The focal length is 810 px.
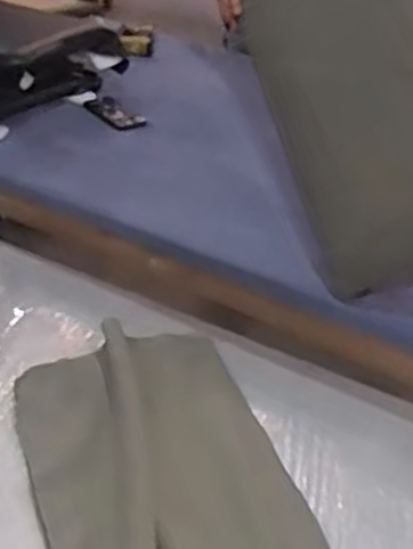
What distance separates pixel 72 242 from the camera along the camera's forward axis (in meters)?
1.561

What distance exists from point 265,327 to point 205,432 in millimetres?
291

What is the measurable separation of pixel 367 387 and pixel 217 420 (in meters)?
0.289

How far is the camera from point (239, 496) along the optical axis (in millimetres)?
1071

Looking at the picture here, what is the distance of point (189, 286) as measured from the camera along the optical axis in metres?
1.474

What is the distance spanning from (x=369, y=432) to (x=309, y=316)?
8.31 inches

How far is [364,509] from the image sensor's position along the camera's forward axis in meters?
1.134

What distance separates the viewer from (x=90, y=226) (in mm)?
1544

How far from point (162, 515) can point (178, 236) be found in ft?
1.932

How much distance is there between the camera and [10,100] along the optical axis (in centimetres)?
163.0

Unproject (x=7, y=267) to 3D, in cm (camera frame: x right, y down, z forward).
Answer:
(-36.7, -1.4, 147.0)

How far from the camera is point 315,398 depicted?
1313mm

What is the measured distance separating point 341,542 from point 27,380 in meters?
0.501

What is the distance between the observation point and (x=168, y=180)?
1.598 m

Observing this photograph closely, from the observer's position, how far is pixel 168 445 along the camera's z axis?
116.1 cm

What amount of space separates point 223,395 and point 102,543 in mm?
317

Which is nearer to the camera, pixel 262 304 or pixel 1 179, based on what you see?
pixel 262 304

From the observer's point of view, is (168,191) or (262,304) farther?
(168,191)

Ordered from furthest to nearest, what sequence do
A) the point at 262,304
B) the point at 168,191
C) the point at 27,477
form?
1. the point at 168,191
2. the point at 262,304
3. the point at 27,477

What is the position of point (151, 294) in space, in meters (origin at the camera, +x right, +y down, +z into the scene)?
(-0.103, 0.037, 1.503)

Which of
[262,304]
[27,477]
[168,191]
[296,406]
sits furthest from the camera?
[168,191]

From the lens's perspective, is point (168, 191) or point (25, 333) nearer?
point (25, 333)

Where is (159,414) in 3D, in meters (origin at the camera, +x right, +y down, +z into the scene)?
(-0.071, 0.207, 1.215)
